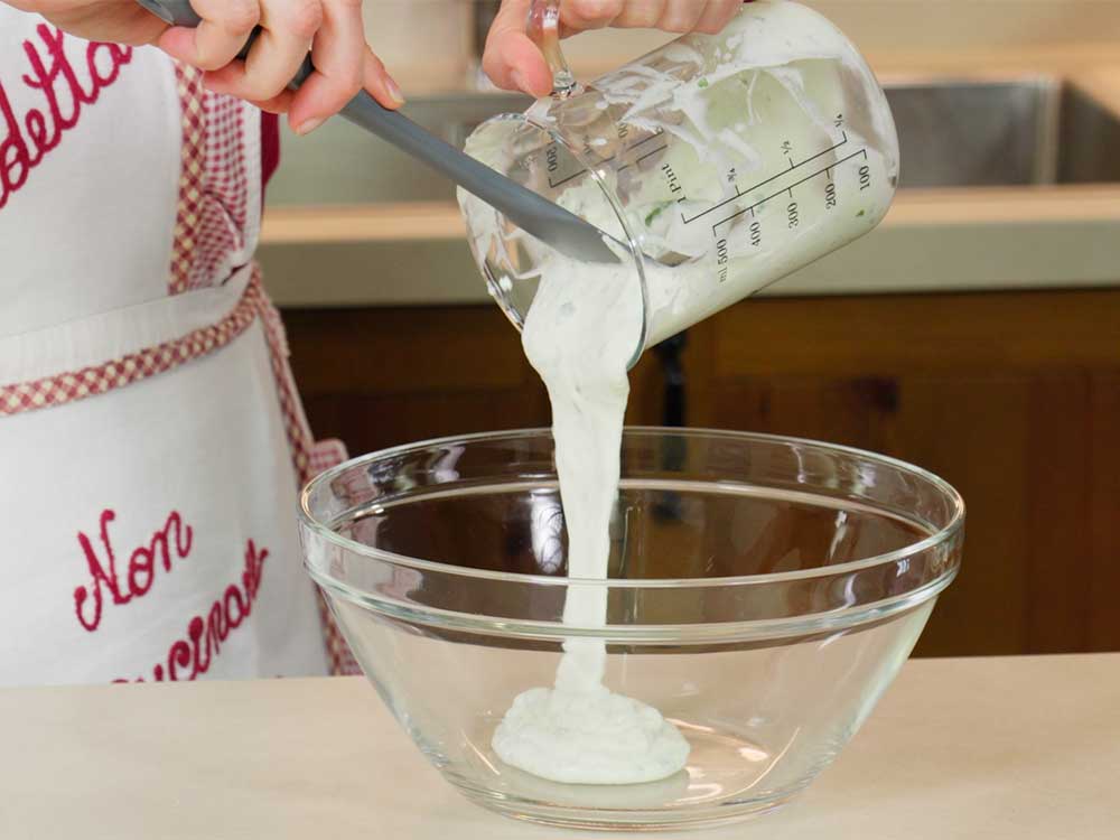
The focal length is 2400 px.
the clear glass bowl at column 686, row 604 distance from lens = 0.88 m.
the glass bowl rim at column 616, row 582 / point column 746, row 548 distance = 0.23 m.
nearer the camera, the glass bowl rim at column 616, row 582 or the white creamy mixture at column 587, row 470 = The glass bowl rim.
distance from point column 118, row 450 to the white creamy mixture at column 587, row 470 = 0.35 m.
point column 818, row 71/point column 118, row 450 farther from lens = Point column 118, row 450.
